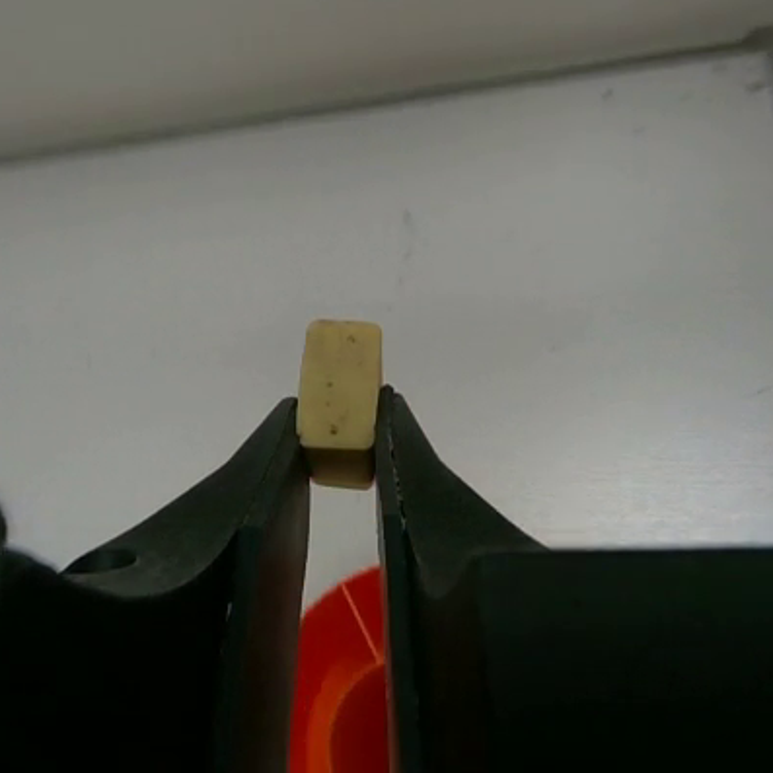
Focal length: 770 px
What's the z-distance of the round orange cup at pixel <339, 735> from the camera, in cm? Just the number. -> 29.4
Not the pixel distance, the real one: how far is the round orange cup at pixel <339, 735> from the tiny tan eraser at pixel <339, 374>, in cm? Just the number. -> 22.7
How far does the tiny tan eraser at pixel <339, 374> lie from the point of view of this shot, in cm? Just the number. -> 12.6
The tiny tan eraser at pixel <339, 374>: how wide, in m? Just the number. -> 0.012
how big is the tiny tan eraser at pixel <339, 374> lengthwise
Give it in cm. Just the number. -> 2.9
